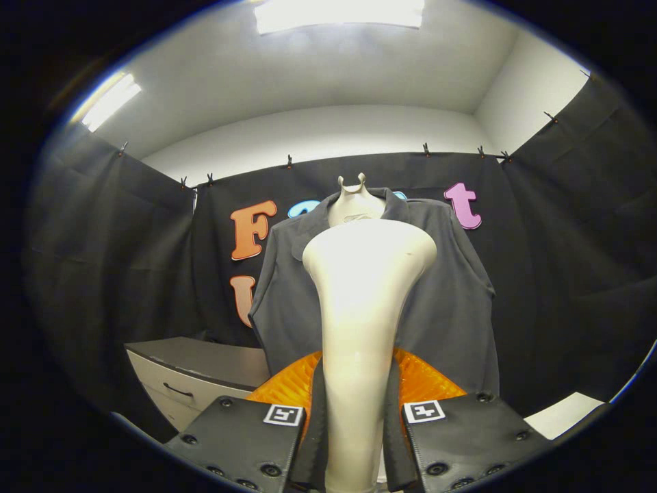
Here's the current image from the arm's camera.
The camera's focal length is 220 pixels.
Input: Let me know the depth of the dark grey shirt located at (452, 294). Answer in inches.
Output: 13.1 inches
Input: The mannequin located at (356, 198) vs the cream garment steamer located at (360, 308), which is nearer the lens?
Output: The cream garment steamer
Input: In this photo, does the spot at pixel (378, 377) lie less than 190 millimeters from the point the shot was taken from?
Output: Yes
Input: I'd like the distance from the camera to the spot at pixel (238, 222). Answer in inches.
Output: 46.4 inches
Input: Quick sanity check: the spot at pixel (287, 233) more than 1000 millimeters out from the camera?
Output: No
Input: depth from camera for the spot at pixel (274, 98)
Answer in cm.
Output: 195.3 centimeters
